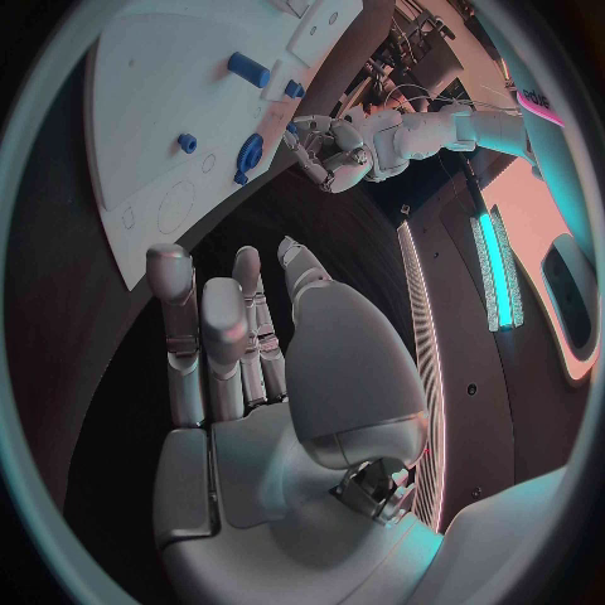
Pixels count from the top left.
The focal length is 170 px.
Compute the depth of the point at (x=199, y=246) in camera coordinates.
322 millimetres
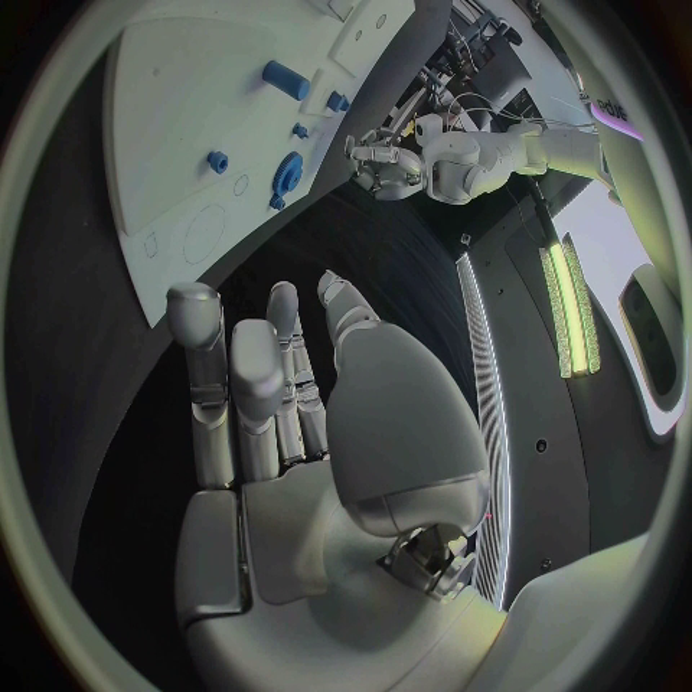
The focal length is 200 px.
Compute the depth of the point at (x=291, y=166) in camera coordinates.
239 millimetres
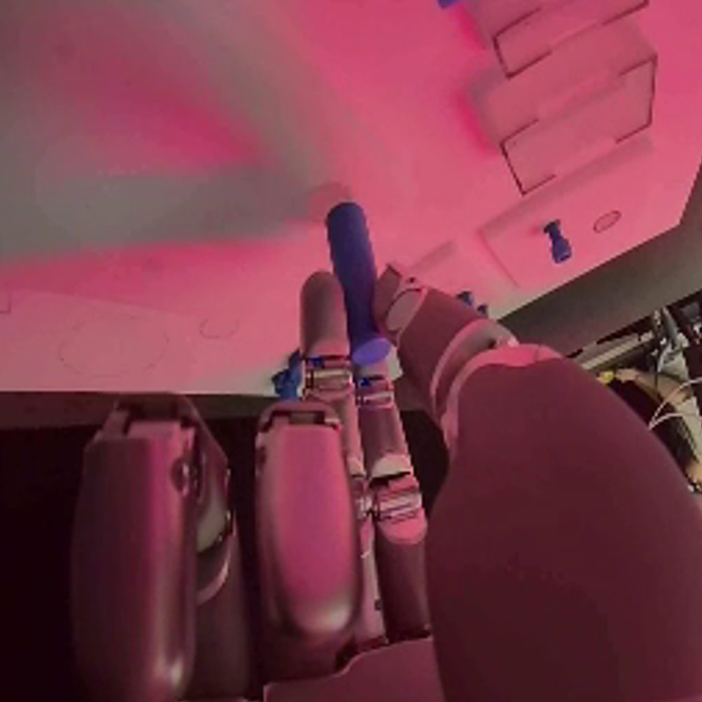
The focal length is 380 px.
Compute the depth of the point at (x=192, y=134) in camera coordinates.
120 millimetres
